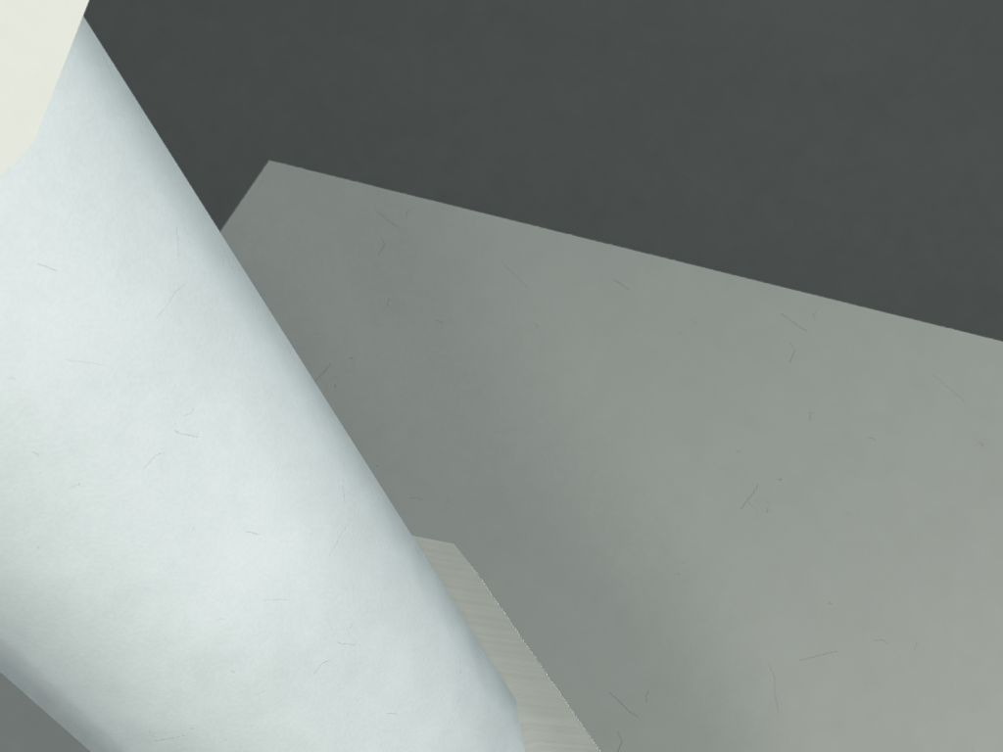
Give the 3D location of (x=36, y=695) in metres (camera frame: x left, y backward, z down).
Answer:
(0.090, -0.373, 0.062)

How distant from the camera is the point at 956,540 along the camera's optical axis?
0.727 metres

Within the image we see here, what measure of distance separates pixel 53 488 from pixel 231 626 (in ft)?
0.193

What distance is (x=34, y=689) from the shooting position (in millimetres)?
368

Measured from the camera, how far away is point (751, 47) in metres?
1.805

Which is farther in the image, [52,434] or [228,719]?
[228,719]

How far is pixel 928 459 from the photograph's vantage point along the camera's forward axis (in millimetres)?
751

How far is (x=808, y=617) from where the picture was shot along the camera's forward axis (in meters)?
0.714

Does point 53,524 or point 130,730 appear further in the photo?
point 130,730

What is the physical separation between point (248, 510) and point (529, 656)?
201 millimetres

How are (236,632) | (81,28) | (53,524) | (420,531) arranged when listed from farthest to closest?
(420,531) → (236,632) → (53,524) → (81,28)

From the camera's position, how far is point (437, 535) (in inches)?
29.80

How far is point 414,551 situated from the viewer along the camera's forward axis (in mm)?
424

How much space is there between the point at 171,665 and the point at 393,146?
145.4 centimetres

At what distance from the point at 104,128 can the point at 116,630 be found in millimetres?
96

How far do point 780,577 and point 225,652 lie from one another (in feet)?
1.322

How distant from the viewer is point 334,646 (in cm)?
37.9

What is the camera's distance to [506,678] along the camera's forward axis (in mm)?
507

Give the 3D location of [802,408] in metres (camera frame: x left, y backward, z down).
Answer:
(-0.121, -0.774, 0.013)

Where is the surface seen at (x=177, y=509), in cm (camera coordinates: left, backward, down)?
(5.4, -32.3, 2.2)

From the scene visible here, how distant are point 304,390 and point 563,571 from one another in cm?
38.8

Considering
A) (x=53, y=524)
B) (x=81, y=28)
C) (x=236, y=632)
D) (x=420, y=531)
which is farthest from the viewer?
(x=420, y=531)
